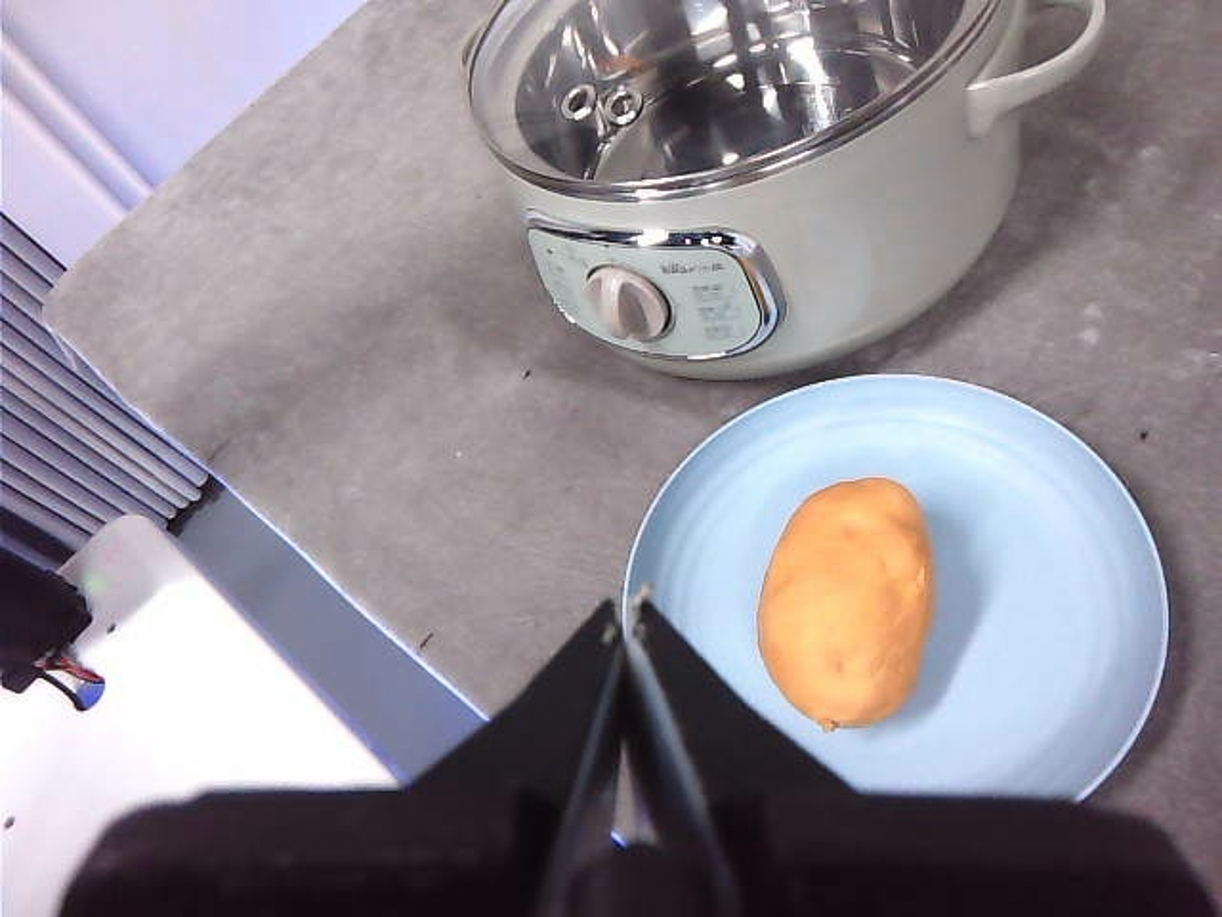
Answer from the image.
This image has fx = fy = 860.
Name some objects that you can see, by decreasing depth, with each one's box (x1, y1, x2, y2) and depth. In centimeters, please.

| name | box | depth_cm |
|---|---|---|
| white electric cooking pot | [464, 0, 1106, 378] | 32.4 |
| light blue plate | [624, 376, 1169, 799] | 31.8 |
| orange potato | [758, 478, 934, 730] | 29.5 |

